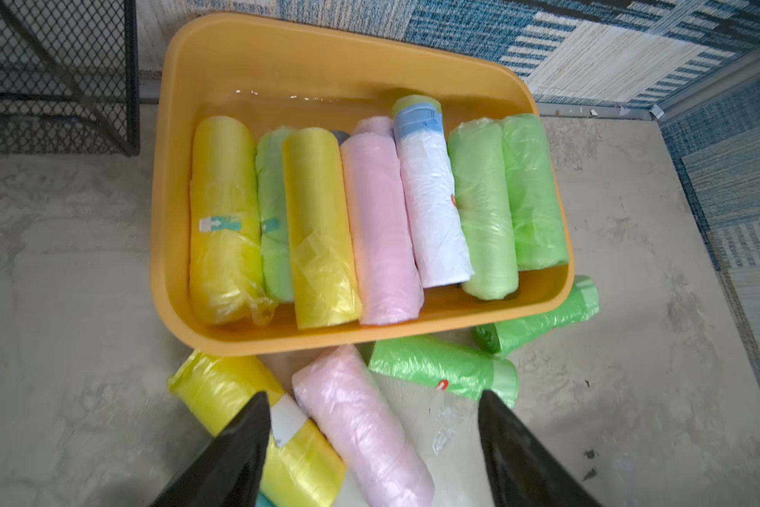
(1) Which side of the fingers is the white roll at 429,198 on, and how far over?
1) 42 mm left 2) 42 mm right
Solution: 2) 42 mm right
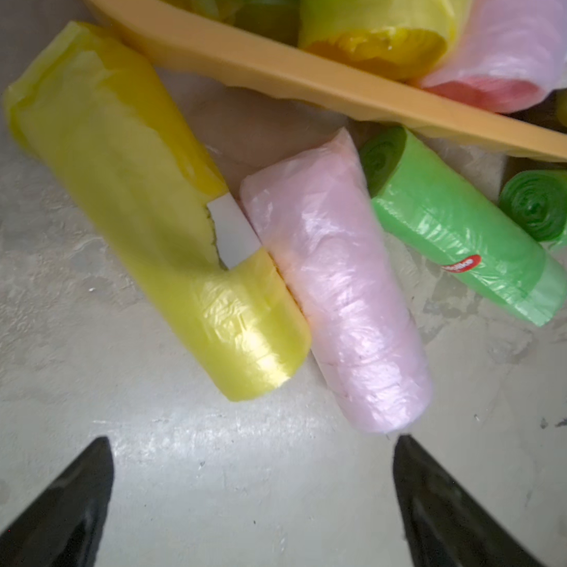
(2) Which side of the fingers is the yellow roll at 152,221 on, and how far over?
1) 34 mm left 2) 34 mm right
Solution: 1) 34 mm left
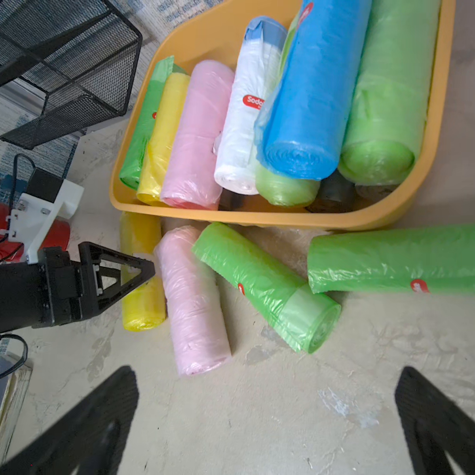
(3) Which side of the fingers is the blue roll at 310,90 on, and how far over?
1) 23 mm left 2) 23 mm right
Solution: 2) 23 mm right
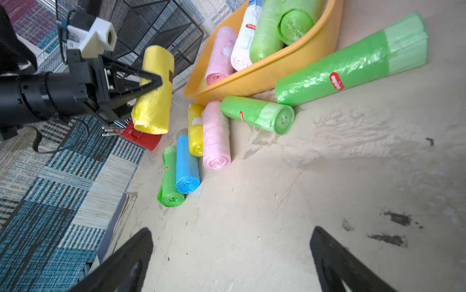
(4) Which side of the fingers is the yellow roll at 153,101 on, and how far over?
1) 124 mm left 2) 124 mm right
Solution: 1) 124 mm left
